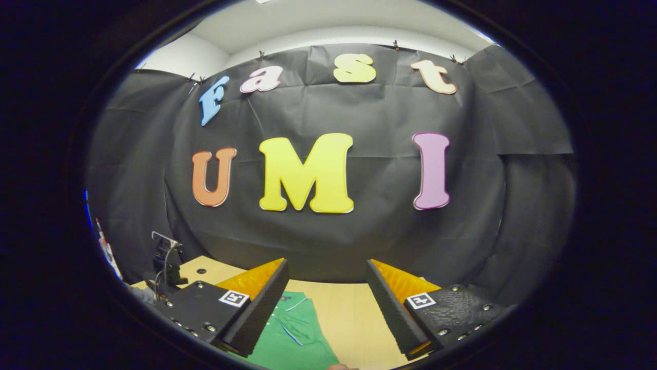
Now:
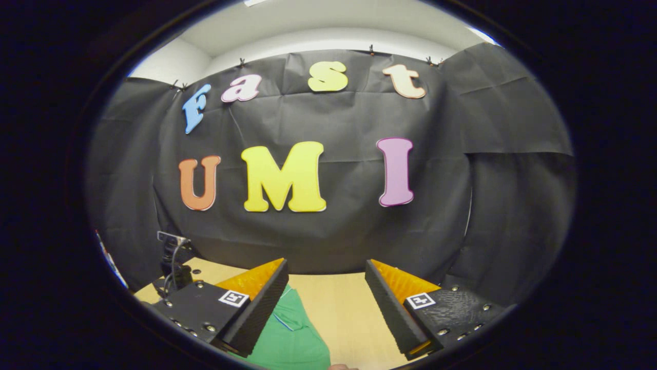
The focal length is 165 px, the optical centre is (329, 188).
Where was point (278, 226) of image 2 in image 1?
[297, 228]
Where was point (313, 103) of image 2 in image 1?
[340, 94]
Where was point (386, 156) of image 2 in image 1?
[422, 153]
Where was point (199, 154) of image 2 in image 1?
[214, 147]
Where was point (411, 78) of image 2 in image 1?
[441, 74]
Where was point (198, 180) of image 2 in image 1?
[212, 174]
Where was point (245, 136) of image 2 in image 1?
[265, 127]
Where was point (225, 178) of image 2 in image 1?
[240, 172]
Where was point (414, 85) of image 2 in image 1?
[444, 80]
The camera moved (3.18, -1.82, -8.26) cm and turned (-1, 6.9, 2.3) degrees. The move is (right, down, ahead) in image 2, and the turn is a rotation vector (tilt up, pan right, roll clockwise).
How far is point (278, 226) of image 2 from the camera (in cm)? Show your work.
In image 1: (297, 228)
Lens distortion: too large to triangulate
Estimated depth ≈ 66.7 cm
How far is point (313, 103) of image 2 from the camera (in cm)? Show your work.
In image 1: (340, 94)
Lens distortion: too large to triangulate
Estimated depth ≈ 67.6 cm
